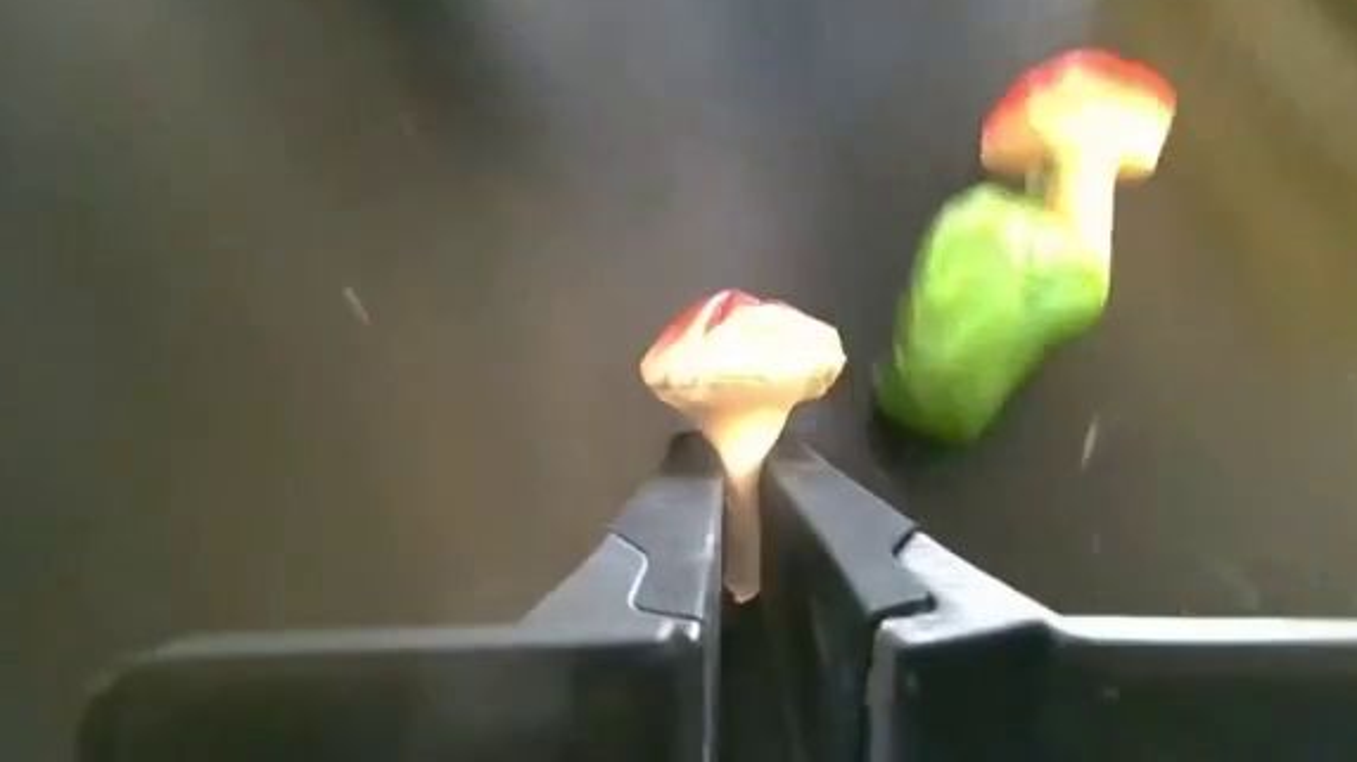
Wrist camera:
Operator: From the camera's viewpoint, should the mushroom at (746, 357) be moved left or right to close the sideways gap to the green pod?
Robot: Right.
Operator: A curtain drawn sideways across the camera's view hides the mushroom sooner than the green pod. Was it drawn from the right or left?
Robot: Left.
